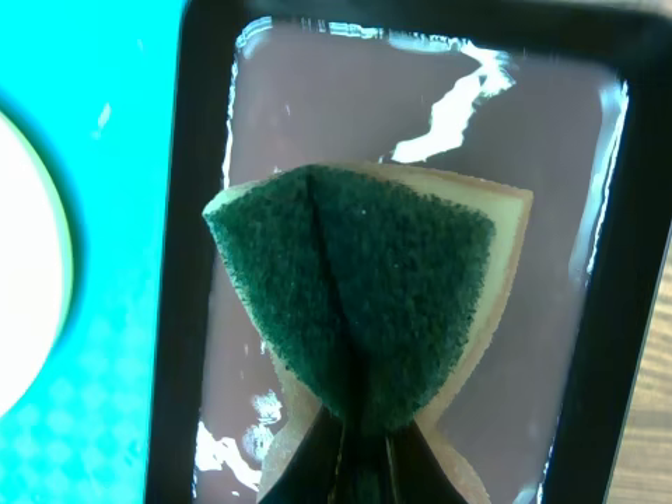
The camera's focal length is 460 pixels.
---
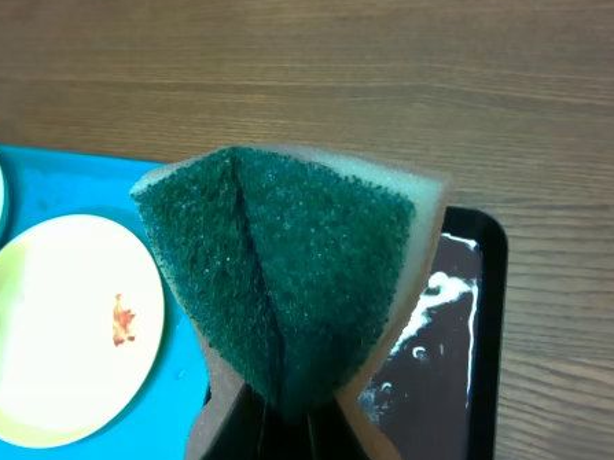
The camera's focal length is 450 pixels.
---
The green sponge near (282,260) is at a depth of 83 mm.
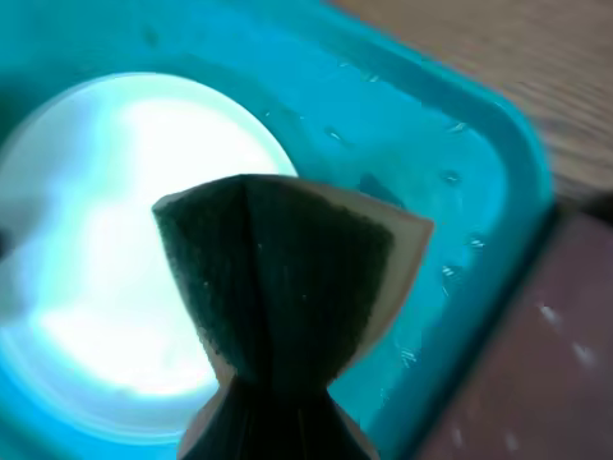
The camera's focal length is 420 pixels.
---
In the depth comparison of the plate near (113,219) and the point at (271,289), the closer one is the point at (271,289).
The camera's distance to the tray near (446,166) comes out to 219 mm.
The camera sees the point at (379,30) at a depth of 224 mm.
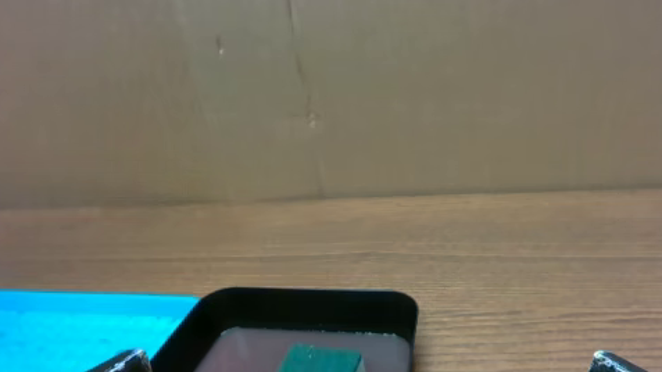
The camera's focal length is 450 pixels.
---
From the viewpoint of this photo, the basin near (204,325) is 383 mm away.
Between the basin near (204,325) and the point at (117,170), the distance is 440 mm.
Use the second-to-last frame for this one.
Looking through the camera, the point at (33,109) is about 239 mm away.
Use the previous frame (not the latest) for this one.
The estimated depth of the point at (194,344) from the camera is 230 mm.
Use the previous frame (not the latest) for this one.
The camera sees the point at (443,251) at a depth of 220 mm.
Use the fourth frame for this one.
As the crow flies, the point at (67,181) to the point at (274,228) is 406 mm.
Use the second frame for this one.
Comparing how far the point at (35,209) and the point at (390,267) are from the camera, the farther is the point at (35,209).
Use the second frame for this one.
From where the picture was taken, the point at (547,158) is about 367 mm away.
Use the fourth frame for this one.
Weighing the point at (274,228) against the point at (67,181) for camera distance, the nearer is the point at (274,228).
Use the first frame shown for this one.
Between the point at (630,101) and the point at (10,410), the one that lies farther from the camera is the point at (10,410).
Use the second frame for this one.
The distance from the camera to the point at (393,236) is 81 mm.
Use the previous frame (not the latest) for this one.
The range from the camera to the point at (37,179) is 238 mm.
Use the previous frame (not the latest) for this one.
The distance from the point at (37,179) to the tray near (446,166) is 235 mm.
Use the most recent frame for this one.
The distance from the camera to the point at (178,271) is 526 mm.
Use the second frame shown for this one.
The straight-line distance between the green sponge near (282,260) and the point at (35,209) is 423 mm.
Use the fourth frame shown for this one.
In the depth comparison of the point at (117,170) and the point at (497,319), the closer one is the point at (497,319).
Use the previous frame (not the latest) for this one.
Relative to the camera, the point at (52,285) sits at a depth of 238 mm.
